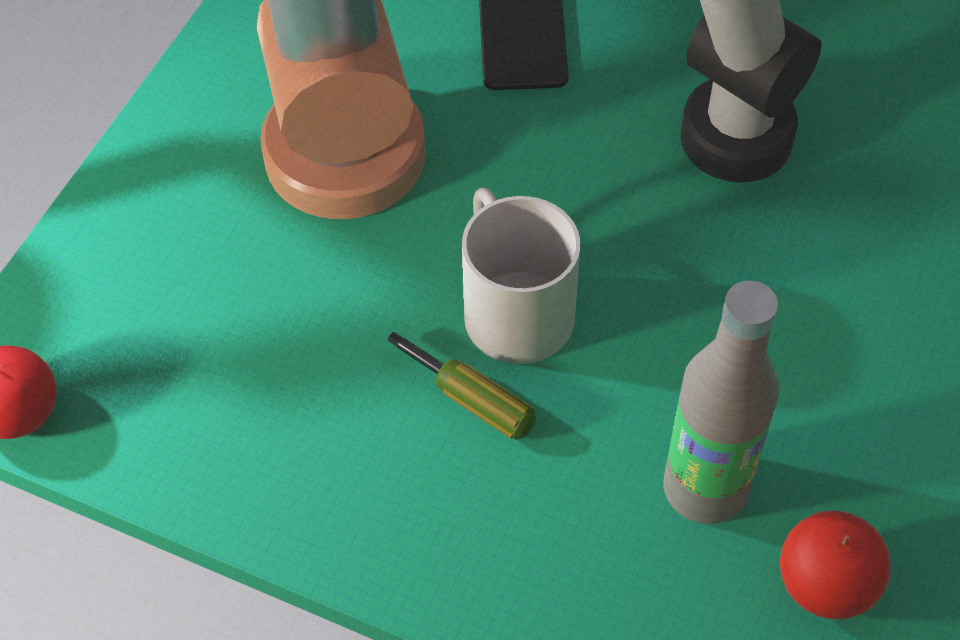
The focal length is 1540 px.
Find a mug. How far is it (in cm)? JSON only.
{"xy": [519, 259], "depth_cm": 116.4}
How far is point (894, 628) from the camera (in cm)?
102.3
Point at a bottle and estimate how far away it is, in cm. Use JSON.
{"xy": [724, 411], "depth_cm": 94.4}
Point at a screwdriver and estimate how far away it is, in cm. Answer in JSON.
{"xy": [475, 392], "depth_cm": 109.6}
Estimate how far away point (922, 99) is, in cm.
127.4
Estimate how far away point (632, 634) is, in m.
1.02
